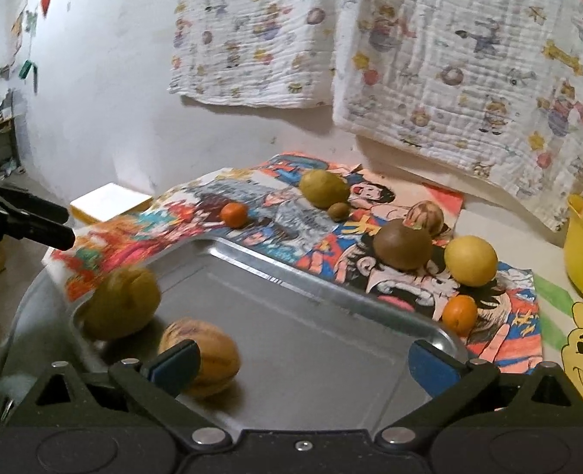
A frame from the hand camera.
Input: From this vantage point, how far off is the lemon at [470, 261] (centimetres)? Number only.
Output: 30.0
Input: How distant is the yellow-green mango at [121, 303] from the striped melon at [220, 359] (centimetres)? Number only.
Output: 9.2
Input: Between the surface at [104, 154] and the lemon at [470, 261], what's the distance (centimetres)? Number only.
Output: 143.8
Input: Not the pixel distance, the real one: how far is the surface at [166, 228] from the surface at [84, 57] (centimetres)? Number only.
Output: 134.5
